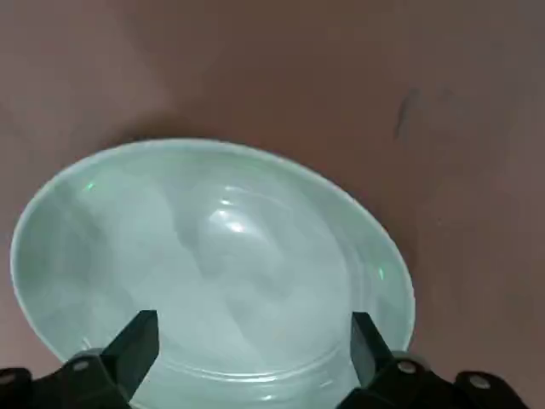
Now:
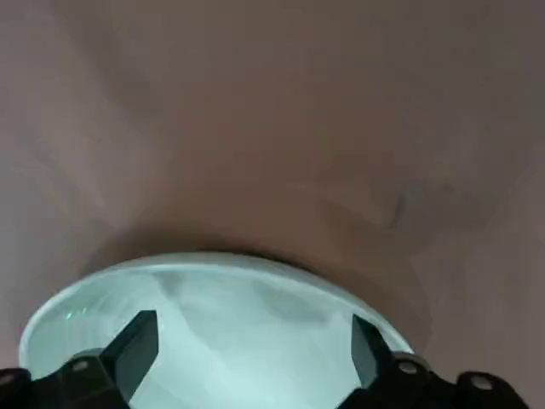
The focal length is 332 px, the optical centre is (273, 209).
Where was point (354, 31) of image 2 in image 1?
out of view
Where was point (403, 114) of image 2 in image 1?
[403, 19]
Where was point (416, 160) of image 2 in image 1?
[416, 68]
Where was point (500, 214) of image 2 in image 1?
[495, 128]
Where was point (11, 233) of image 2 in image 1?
[26, 150]
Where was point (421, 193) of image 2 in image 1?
[420, 105]
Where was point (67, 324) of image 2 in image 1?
[75, 243]
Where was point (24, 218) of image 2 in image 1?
[40, 132]
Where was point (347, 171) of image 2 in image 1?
[351, 80]
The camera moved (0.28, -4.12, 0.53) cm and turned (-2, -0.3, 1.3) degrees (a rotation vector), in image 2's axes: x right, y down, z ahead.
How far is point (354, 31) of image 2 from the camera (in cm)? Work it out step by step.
Same point in image 1: out of view, so can't triangulate
Depth by eye ≈ 9.6 cm
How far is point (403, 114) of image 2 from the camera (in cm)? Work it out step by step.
Same point in image 1: (403, 19)
Lens distortion: small
Corrected for the turn = (403, 19) rotated by (2, 0.3, -1.3) degrees = (403, 0)
Disparity in y = 0 − 114 = -114 px
Pixels from centre = 0 − 209 = -209 px
Depth = (focal length × move down − pixels from centre × move ahead) / disparity = (332 × (-4.12) − (-209) × 0.53) / (-114) = (-1367.84 − (-110.77)) / (-114) = -1257.07 / (-114) = 11.0 cm
